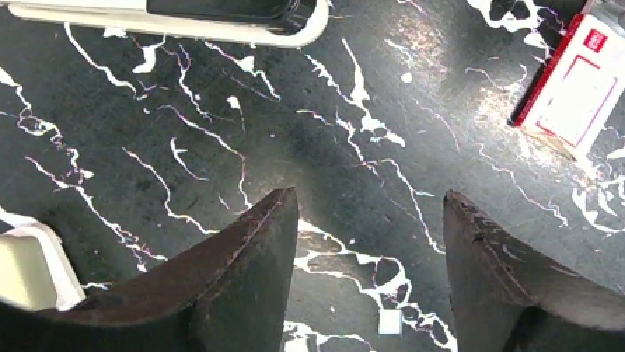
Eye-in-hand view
Input: Tell me if the small box at pixel (566, 108) would slide into a 0.06 m opening without touching the sides. Yes or no?
Output: Yes
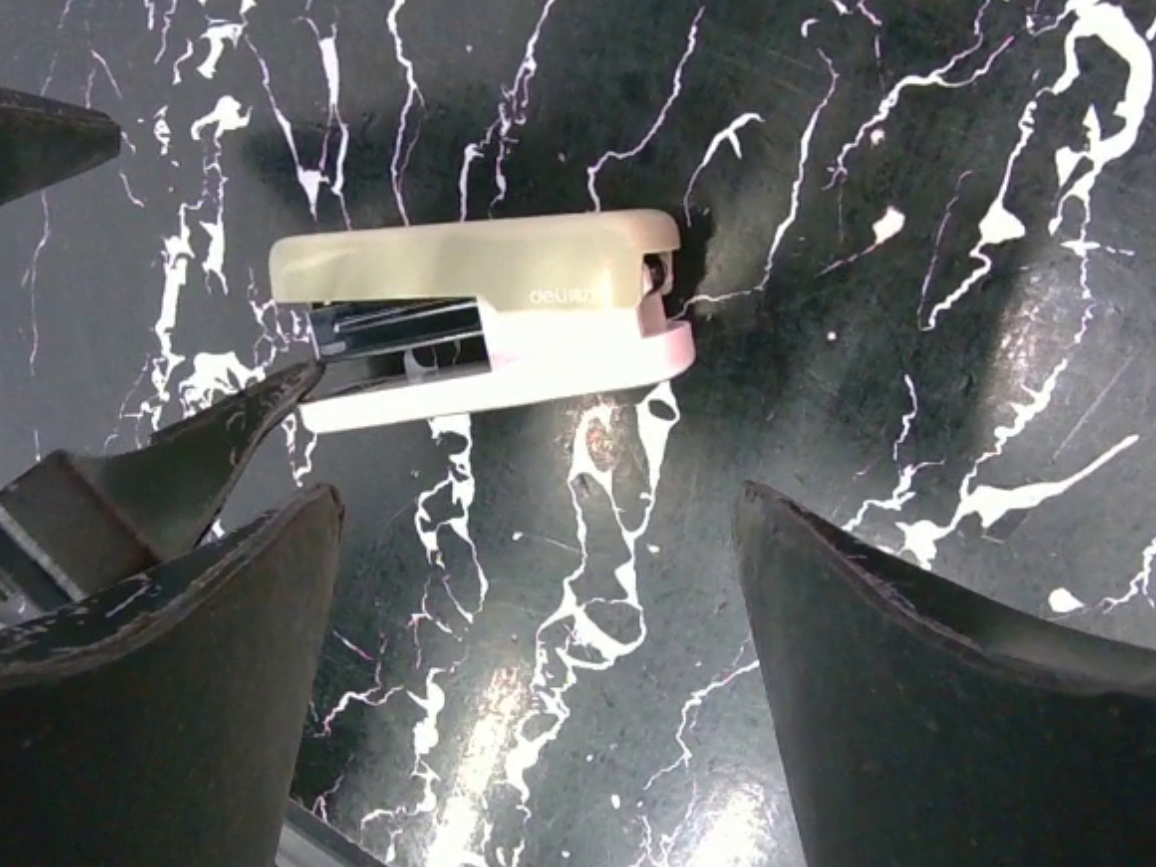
Input: Tell me if the cream stapler would slide into a 0.062 m opening without touching the sides. Yes or no?
Output: Yes
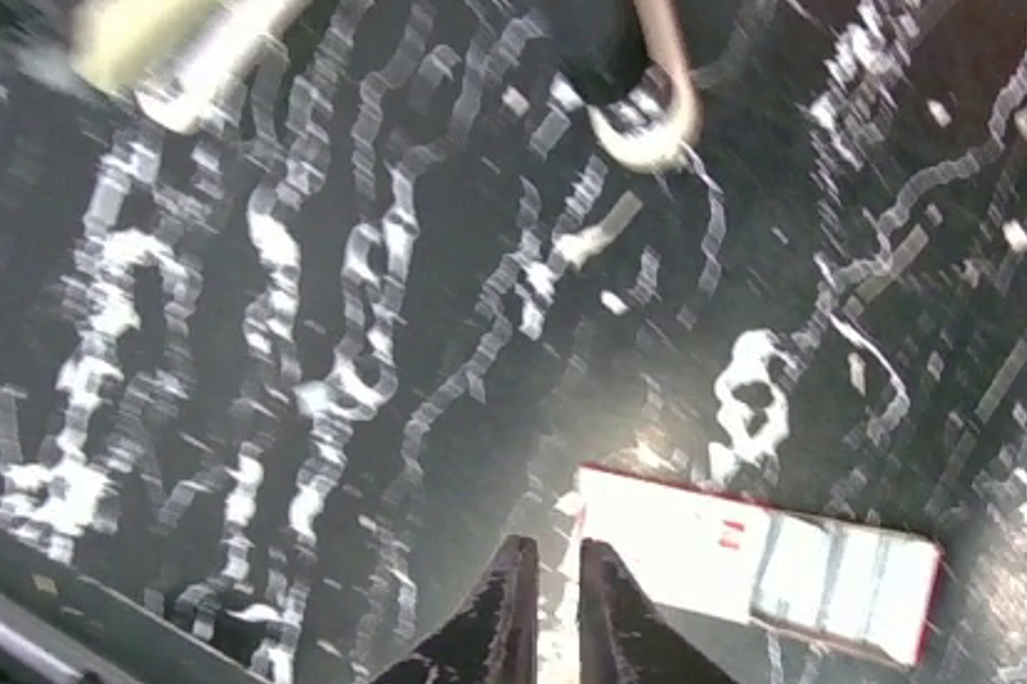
Input: Tell me if the small white-and-red labelled box would slide into a 0.03 m opening without touching the sides. Yes or no?
Output: No
